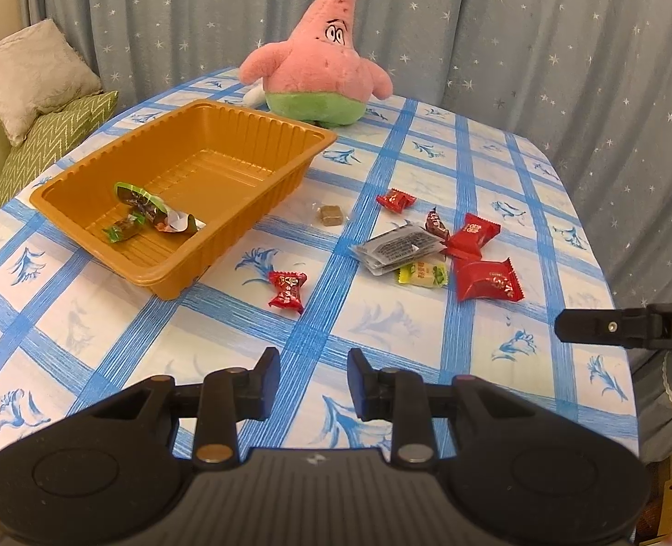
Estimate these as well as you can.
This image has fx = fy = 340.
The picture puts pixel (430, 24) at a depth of five hundred sixty millimetres.
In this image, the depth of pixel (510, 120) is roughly six hundred ninety-two millimetres.
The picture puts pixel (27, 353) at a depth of one hundred ninety-one millimetres.
